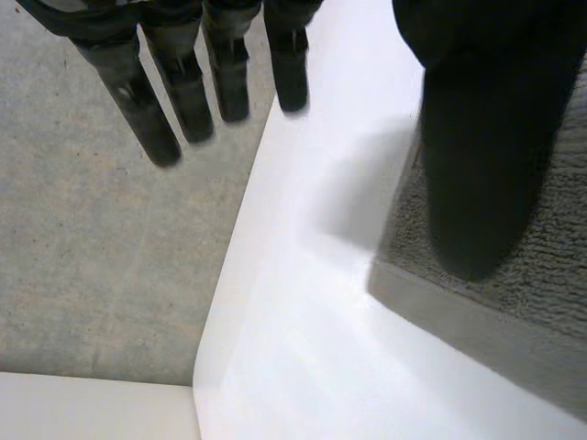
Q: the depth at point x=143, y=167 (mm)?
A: 487 mm.
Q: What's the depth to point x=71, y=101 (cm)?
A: 44.4 cm.
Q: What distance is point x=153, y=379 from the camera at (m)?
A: 0.537 m.
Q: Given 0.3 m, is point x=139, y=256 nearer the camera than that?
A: No.
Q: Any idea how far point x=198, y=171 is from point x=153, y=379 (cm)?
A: 31.8 cm.
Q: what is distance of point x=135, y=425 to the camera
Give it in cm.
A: 42.7 cm.
